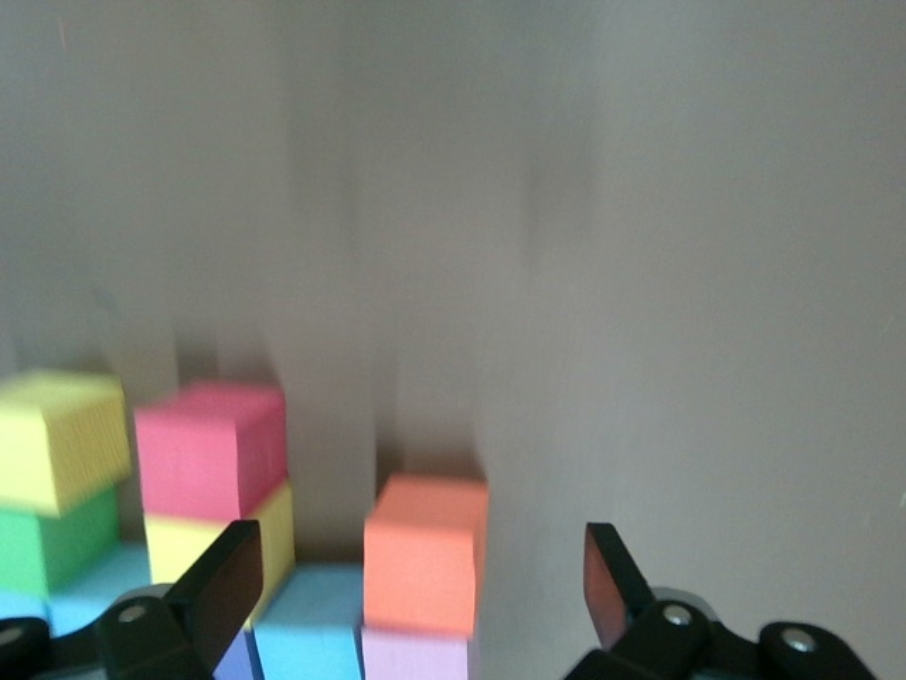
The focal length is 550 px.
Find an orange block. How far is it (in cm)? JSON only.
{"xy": [426, 527], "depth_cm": 27.3}
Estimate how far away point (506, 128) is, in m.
0.294
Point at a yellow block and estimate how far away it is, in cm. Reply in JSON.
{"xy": [64, 442], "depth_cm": 32.0}
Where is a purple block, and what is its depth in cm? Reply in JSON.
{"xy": [394, 655], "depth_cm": 28.3}
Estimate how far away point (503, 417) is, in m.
0.329
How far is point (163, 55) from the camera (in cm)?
31.1
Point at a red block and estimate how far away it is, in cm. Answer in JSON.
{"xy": [213, 442], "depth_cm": 29.1}
